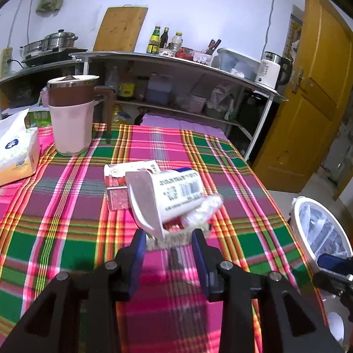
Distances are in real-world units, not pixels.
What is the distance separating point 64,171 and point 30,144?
0.247 ft

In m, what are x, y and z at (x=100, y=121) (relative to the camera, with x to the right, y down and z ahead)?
(-0.562, -0.422, 1.104)

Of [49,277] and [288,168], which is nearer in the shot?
[49,277]

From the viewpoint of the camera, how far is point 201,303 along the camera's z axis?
124 mm

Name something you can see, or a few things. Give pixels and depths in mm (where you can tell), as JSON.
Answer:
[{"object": "red-and-white carton", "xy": [121, 188], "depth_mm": 177}, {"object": "plaid tablecloth", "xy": [36, 231], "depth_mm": 133}, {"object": "flattened paper wrapper", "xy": [172, 239], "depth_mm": 160}, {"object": "tissue pack", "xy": [7, 157]}, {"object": "crumpled clear plastic bag", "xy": [205, 209]}, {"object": "white cup", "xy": [170, 196], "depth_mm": 141}]

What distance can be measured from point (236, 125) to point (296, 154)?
0.552 m

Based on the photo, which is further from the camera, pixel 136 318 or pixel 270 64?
pixel 270 64

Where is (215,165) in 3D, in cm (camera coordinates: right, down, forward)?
(7.8, -2.2, 32.7)

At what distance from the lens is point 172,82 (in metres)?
0.977

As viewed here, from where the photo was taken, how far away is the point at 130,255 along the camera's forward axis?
0.268 ft

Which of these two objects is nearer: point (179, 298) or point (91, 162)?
point (179, 298)

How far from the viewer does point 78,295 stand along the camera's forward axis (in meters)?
0.054

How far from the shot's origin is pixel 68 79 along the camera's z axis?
19.2cm

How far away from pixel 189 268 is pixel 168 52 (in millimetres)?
1028

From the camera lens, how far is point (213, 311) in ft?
0.387

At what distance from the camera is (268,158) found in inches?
41.54

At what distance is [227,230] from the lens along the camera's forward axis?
0.204 m

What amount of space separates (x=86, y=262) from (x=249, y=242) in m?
0.197
